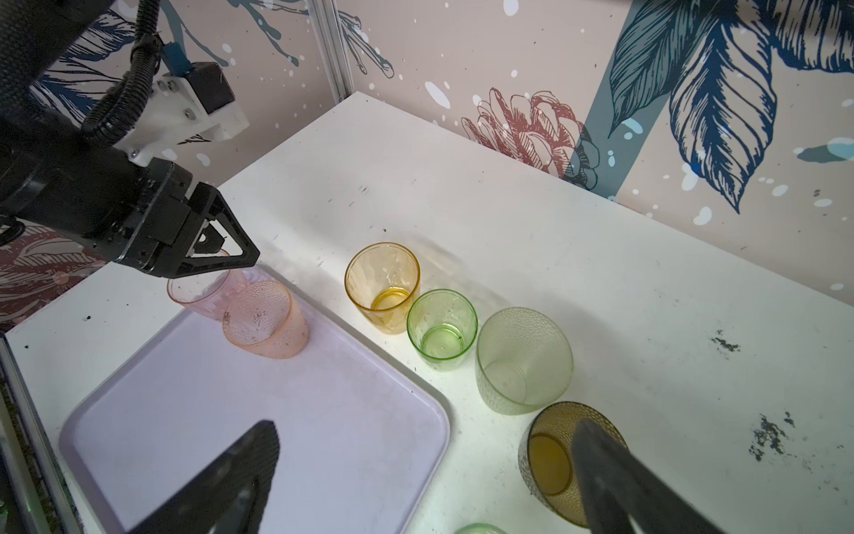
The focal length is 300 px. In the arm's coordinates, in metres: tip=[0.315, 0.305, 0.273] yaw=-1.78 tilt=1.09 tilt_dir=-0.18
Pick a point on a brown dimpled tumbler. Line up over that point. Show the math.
Brown dimpled tumbler: at (543, 462)
Going straight down, the gripper lands at: (441, 473)
Error right in the image ≈ 0.103 m
Error up in the image ≈ 0.007 m
Image right, in the arm's axes = (cos(yaw), sin(yaw)) = (cos(-1.78), sin(-1.78)) = (-0.208, -0.978)
Image up, in the arm's axes = (-sin(yaw), cos(yaw)) = (0.978, -0.208)
Move = error right × image right + error up × image up = 0.103 × (-0.208, -0.978) + 0.007 × (0.978, -0.208) = (-0.015, -0.102) m
New position = tip + move = (0.315, 0.305) + (-0.015, -0.102) = (0.300, 0.203) m
Length of the move = √((-0.015)² + (-0.102)²) = 0.103 m
Already lined up (within 0.02 m)? 0.103 ≥ 0.02, so no
